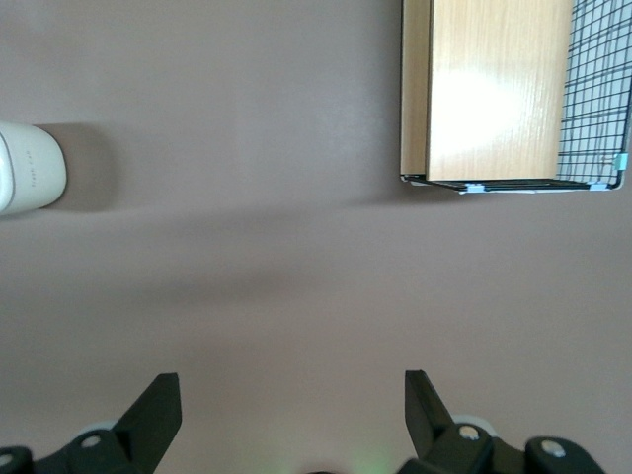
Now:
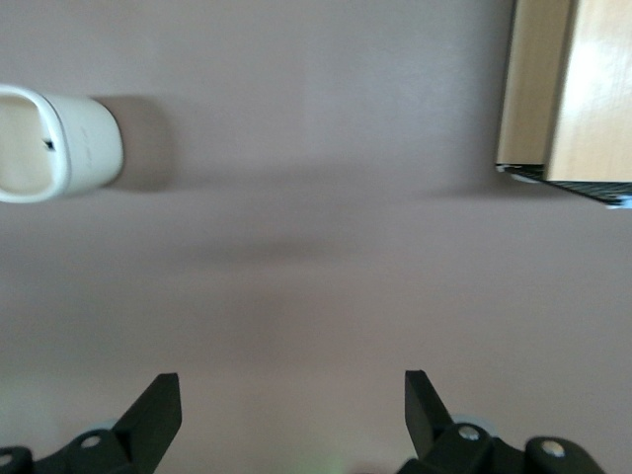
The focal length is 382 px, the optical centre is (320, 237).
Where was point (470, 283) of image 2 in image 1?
[389, 280]
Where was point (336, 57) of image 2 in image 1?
[261, 89]
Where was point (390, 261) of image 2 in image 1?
[319, 264]
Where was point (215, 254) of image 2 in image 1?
[158, 267]
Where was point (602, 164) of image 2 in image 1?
[466, 166]
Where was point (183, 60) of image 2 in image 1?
[124, 92]
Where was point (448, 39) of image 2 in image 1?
[353, 74]
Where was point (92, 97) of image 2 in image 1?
[35, 124]
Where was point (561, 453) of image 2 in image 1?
on the gripper
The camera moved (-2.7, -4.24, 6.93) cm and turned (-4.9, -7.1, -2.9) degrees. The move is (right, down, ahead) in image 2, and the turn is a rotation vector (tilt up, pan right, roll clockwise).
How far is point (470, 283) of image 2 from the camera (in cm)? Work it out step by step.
In image 1: (389, 280)
Lens distortion: small
Corrected for the turn = (389, 280) rotated by (4.9, 7.1, 2.9) degrees = (437, 253)
Disparity in x = 437 − 470 = -33 px
Pixels from centre = 437 − 320 = 117 px
Depth = (focal length × move right − pixels from centre × move ahead) ÷ disparity = (382 × (-2.7) − 117 × 6.93) ÷ (-33) = (-1031.4 − 810.81) ÷ (-33) = -1842.21 ÷ (-33) = 55.8 cm
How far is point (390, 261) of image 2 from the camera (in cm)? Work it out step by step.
In image 1: (319, 264)
Lens distortion: small
Corrected for the turn = (319, 264) rotated by (4.9, 7.1, 2.9) degrees = (366, 232)
Disparity in y = 232 − 261 = -29 px
Pixels from centre = 232 − 237 = -5 px
Depth = (focal length × move down − pixels from centre × move ahead) ÷ disparity = (382 × (-4.24) − (-5) × 6.93) ÷ (-29) = (-1619.68 − (-34.65)) ÷ (-29) = -1585.03 ÷ (-29) = 54.7 cm
